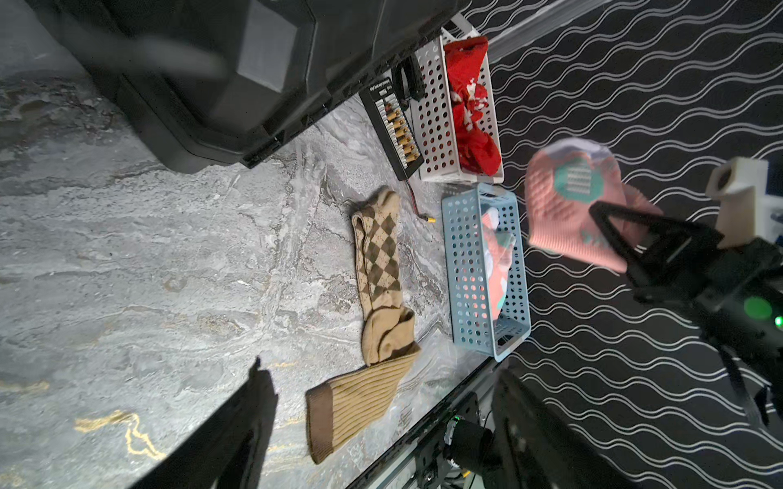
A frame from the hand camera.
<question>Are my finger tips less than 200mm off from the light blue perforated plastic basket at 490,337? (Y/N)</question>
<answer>N</answer>
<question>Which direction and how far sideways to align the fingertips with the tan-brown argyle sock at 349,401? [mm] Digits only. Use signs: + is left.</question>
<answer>+44</answer>
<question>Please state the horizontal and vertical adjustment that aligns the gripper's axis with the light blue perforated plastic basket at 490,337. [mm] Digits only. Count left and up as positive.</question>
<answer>(-178, -271)</answer>
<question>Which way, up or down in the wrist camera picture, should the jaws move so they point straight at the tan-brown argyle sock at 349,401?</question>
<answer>down</answer>
